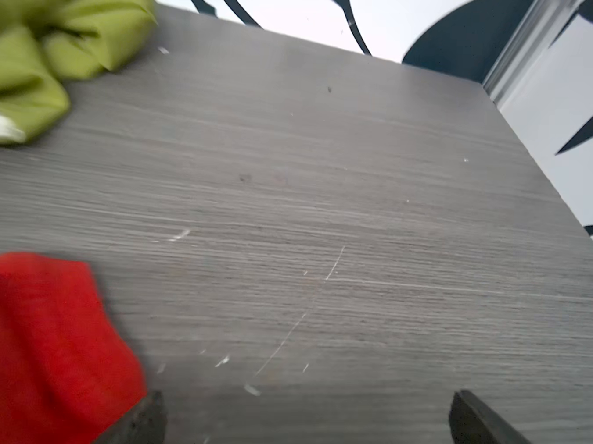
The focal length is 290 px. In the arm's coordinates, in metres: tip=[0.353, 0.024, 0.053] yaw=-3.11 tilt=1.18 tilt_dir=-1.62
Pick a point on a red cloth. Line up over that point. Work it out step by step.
Red cloth: pixel (27, 374)
Where the gripper would land: (290, 429)
Offset right in the image ≈ -0.103 m
Offset up in the image ≈ 0.013 m
Image right, in the arm's axes = (cos(yaw), sin(yaw)) = (cos(-3.11), sin(-3.11)) = (-1.000, -0.032)
Image up, in the arm's axes = (-sin(yaw), cos(yaw)) = (0.032, -1.000)
Move = offset right × image right + offset up × image up = -0.103 × (-1.000, -0.032) + 0.013 × (0.032, -1.000) = (0.103, -0.010) m
Target = tip + move = (0.353, 0.024) + (0.103, -0.010) = (0.456, 0.014) m
Length of the move = √(0.103² + (-0.010)²) = 0.103 m
Lined up before moving (within 0.02 m)? 0.103 ≥ 0.02, so no
